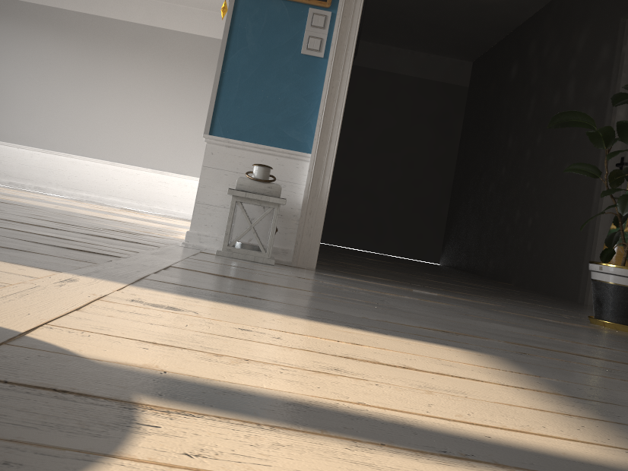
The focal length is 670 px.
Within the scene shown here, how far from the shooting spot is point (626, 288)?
3143 millimetres

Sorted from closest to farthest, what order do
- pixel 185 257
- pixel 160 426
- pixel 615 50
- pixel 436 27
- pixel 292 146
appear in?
pixel 160 426, pixel 185 257, pixel 292 146, pixel 615 50, pixel 436 27

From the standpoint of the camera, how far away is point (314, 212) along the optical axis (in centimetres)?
357

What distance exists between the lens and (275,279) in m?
2.56

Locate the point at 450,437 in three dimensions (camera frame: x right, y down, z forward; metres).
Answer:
(0.17, 0.24, 0.84)

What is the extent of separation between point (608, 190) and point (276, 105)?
1744mm

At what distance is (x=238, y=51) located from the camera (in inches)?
140

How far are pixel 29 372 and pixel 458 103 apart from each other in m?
9.48

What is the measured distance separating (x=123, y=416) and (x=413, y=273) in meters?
4.67

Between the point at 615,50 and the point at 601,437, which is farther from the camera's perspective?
the point at 615,50

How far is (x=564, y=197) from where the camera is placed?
19.2 ft

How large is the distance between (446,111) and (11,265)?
8720 millimetres

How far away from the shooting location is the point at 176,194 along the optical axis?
9.49 m

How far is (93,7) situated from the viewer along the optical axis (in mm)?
9348

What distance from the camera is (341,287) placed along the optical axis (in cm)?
272

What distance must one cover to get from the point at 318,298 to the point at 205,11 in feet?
26.9

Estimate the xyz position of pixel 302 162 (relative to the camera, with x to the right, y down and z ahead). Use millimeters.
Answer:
(-59, -394, 3589)

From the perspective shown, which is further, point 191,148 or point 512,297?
point 191,148

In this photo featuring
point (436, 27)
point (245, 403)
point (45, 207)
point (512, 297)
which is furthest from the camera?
point (436, 27)

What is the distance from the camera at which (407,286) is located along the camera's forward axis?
3545mm

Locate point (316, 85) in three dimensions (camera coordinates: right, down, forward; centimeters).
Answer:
(1, -81, 359)

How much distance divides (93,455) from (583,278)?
207 inches
